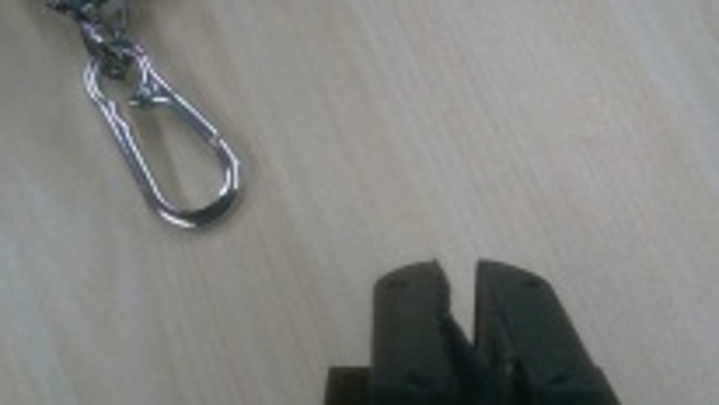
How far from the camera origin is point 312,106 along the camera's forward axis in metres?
0.17

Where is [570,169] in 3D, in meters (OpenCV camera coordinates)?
(0.043, -0.007, 0.153)

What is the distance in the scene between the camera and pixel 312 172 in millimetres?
163

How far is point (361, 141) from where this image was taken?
6.42 inches

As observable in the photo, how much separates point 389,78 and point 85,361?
0.290 feet

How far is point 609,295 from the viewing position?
14.5 centimetres

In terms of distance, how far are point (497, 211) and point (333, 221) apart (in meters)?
0.03

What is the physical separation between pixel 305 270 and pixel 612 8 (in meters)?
0.08

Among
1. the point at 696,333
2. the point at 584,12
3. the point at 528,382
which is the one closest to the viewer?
the point at 528,382

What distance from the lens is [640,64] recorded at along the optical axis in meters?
0.16

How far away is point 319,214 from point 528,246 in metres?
0.04

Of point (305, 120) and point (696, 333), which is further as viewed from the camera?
point (305, 120)

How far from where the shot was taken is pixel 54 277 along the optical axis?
0.547 feet

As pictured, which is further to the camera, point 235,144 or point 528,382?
point 235,144

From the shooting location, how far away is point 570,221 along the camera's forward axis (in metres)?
0.15

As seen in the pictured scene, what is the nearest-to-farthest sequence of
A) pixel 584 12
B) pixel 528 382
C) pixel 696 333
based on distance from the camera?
pixel 528 382
pixel 696 333
pixel 584 12

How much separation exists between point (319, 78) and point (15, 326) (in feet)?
0.28

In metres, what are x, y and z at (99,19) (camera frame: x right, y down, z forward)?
(-0.056, -0.039, 0.170)

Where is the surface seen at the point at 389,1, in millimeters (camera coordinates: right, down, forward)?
(7, -44, 171)

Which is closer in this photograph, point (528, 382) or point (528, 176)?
point (528, 382)

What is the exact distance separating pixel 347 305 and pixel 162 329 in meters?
0.04

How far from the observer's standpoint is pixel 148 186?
6.55 inches

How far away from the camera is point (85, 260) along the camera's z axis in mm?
166
